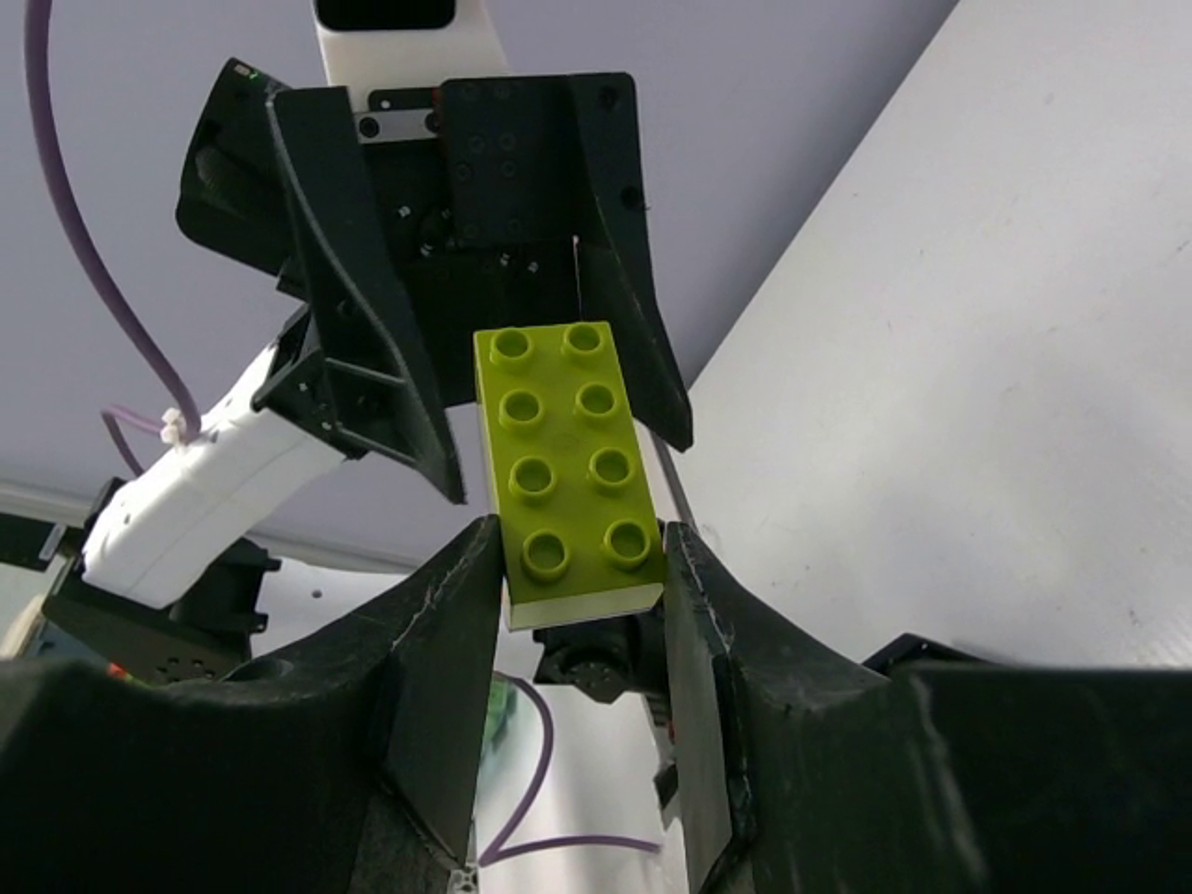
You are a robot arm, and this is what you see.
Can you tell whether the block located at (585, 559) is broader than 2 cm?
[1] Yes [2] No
1
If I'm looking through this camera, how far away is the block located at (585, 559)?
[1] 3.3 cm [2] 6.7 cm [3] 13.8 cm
3
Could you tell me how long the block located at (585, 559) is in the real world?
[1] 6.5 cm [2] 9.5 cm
1
